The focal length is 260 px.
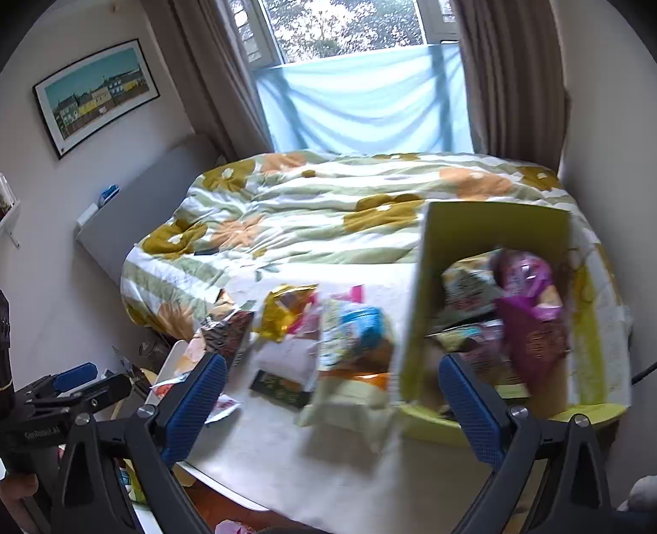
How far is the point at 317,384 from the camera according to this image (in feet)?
0.897

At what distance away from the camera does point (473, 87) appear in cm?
84.6

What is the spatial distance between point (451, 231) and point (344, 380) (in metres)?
0.250

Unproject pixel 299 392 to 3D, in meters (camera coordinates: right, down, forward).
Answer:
(-0.040, 0.167, 0.317)

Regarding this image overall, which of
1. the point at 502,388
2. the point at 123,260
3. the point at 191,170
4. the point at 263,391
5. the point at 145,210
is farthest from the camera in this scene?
the point at 191,170

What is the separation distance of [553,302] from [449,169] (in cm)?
81.6

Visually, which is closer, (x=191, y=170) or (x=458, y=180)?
(x=458, y=180)

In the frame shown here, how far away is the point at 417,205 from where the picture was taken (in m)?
0.795

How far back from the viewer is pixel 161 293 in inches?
32.42

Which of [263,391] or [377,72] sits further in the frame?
[377,72]

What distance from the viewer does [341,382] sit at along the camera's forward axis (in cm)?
26.0

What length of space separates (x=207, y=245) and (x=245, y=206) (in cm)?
28.5

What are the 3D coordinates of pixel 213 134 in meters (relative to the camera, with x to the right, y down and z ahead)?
(-0.727, -0.856, 1.389)

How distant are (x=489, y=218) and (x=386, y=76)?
1.229 m

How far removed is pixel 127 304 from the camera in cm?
82.0

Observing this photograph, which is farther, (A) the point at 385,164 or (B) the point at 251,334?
(A) the point at 385,164

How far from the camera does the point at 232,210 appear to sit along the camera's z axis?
1.106 m

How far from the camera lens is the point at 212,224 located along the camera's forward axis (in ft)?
3.395

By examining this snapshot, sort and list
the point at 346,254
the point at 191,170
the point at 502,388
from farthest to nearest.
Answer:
the point at 191,170 → the point at 346,254 → the point at 502,388

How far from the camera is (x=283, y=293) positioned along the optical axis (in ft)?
1.248

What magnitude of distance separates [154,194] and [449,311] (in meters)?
1.381

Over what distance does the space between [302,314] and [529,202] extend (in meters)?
0.841

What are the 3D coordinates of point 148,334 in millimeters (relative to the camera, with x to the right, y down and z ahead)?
(-910, 326, 1049)
